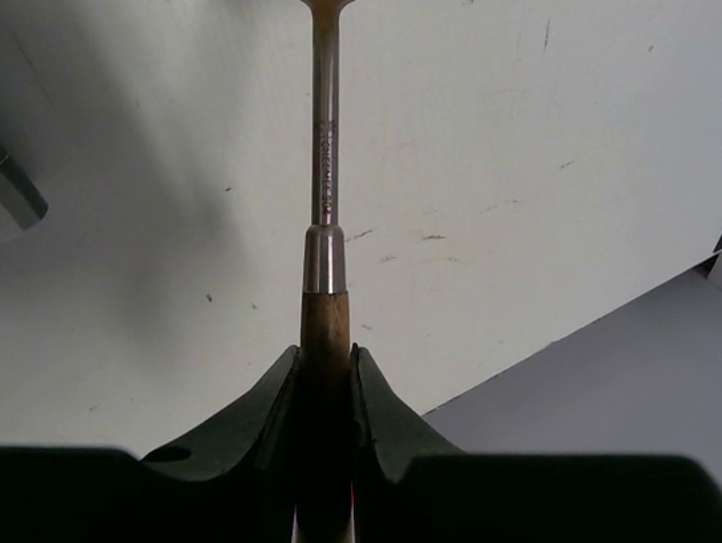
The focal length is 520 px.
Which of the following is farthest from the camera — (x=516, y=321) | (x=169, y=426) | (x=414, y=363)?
(x=516, y=321)

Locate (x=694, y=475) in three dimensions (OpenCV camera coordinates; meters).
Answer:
(0.021, 0.013, 0.033)

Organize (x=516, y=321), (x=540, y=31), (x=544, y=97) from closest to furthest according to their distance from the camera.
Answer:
(x=540, y=31) < (x=544, y=97) < (x=516, y=321)

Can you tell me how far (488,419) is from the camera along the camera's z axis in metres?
0.430

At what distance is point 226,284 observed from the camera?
216 millimetres

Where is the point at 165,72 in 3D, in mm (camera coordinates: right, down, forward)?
(-58, -59, 154)

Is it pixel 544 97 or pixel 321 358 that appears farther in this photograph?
pixel 544 97

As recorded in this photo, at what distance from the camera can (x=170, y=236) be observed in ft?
0.623

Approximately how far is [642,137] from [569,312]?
0.137 metres

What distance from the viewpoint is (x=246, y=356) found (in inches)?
9.81

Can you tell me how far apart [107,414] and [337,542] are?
0.166 meters

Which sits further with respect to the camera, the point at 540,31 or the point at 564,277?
the point at 564,277

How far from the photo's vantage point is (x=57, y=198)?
0.534 ft

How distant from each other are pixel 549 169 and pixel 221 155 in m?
0.165

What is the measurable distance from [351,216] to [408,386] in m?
0.155

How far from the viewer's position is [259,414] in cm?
8.9

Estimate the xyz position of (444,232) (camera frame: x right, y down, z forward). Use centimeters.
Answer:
(4.1, -1.9, 25.8)

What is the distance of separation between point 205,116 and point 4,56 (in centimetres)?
5.5

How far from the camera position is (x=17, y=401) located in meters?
0.204

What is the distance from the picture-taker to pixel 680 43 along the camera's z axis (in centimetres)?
24.7

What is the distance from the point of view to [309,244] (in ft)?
0.390

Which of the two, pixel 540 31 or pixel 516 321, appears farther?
pixel 516 321

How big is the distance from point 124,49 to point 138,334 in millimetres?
113
